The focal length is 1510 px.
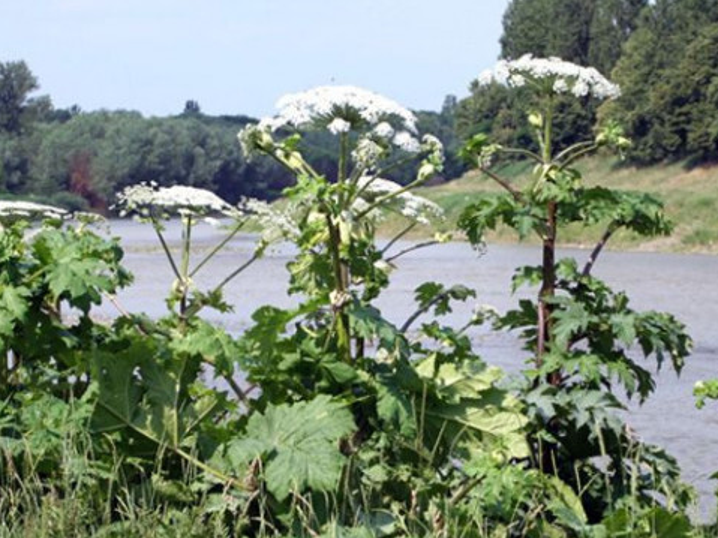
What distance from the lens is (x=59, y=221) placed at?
5926mm

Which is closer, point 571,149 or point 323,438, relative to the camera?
point 323,438

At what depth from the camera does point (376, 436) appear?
5.20 meters

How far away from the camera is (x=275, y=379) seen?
4981 mm

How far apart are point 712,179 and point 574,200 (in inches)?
2600

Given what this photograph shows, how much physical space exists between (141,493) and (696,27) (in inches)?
3028

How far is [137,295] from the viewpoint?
2612 centimetres

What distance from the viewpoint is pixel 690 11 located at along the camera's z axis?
259 feet

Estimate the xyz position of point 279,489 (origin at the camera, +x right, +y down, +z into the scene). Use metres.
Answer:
(-0.23, 0.64, 4.37)

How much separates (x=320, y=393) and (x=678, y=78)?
71.2m

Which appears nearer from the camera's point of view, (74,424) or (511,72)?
(74,424)

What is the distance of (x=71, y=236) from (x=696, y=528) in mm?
2355

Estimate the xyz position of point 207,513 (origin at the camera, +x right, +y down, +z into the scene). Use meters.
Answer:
(-0.48, 0.78, 4.80)

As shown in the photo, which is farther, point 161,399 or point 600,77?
point 600,77

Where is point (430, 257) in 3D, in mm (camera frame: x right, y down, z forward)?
(2250, -375, 47062)

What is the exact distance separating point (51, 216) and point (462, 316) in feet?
37.1

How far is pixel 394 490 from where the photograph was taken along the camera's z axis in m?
4.98

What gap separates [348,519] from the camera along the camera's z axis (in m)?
4.80

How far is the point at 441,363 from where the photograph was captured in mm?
5166

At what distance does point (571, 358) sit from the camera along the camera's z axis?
519 centimetres
